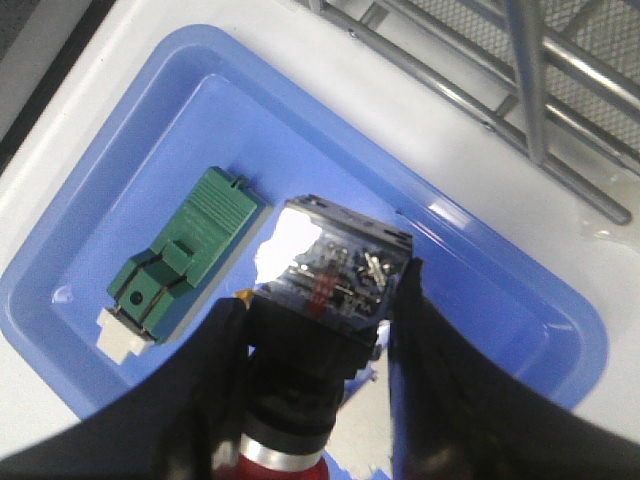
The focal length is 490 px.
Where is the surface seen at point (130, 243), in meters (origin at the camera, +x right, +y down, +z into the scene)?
(-0.138, 0.019, 0.357)

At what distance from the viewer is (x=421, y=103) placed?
31.5 centimetres

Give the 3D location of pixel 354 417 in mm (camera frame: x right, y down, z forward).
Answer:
(19, 113, 278)

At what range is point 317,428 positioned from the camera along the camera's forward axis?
0.390 feet

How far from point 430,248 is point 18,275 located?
0.28 m

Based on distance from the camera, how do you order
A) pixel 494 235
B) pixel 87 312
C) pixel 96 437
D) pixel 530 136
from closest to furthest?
pixel 96 437, pixel 530 136, pixel 494 235, pixel 87 312

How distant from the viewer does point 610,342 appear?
282 millimetres

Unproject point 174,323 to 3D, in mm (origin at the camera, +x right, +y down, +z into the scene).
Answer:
(-96, 69, 324)

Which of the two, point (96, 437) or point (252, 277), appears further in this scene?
point (252, 277)

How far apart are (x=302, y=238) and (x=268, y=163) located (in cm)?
21.8

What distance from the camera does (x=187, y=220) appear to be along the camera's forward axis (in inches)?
12.38

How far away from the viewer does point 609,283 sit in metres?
0.28

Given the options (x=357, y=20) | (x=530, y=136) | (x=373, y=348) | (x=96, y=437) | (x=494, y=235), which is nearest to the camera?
(x=96, y=437)

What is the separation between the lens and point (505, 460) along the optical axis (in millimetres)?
58

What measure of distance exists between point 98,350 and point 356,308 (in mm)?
306

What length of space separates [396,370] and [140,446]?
5.9 cm

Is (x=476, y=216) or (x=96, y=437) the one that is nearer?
(x=96, y=437)

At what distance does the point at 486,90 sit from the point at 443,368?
253 millimetres

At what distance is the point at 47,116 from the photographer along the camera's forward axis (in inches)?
14.96

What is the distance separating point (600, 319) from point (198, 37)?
28.9cm

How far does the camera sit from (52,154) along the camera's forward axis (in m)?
0.38

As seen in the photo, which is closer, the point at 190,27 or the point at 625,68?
the point at 625,68

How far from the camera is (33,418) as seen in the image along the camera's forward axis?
0.38 m
